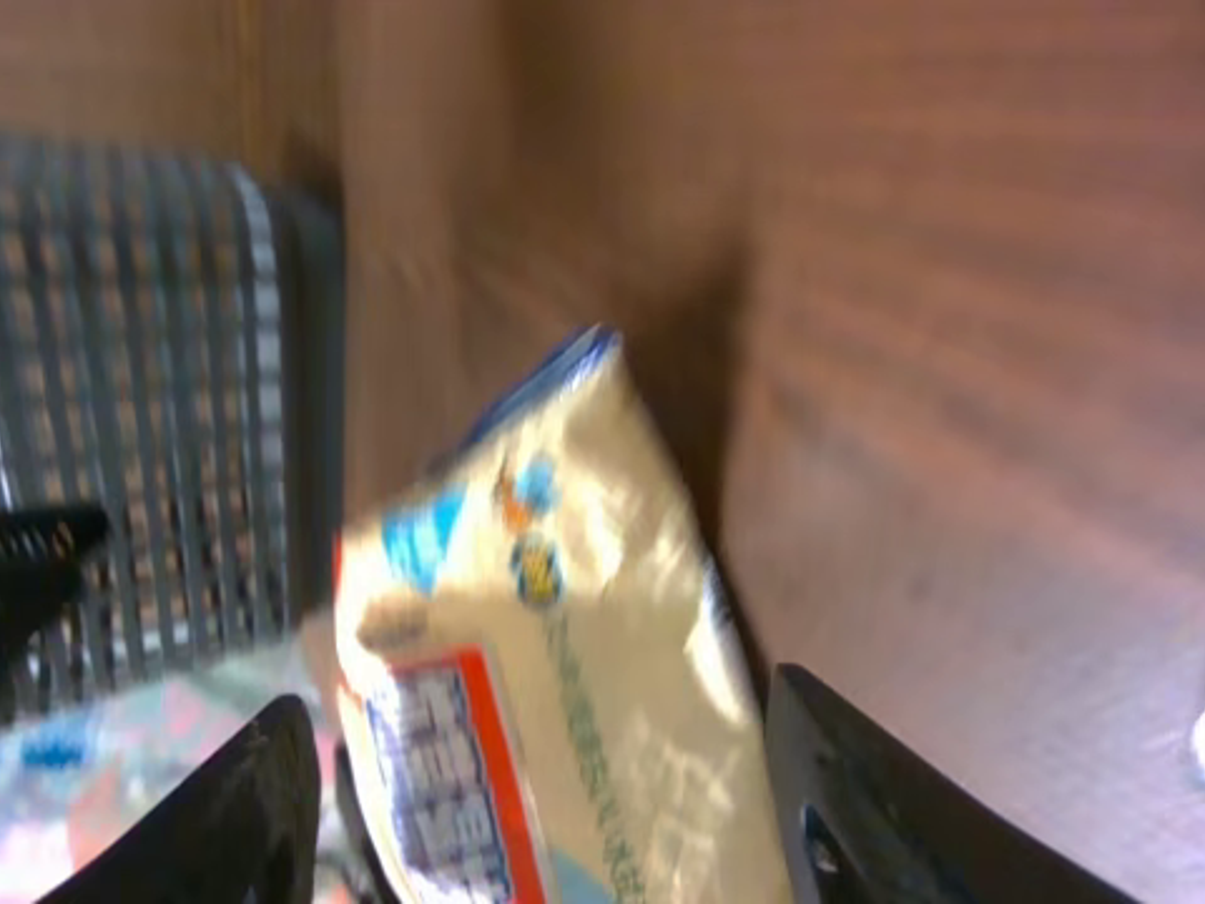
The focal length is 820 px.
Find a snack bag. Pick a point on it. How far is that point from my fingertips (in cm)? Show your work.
Where the fingertips would meet: pixel (513, 747), depth: about 9.5 cm
Snack bag: pixel (548, 706), depth: about 20.2 cm
Ahead = object depth - fingertip depth = 20.2 - 9.5 = 10.7 cm
Right of the fingertips: about 0.9 cm
Down from the fingertips: about 2.9 cm
Distance = sqrt(ahead^2 + right^2 + down^2) = sqrt(10.7^2 + 0.9^2 + 2.9^2) = 11.1 cm
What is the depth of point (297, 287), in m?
0.526
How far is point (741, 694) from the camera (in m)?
0.200
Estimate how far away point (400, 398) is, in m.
0.451
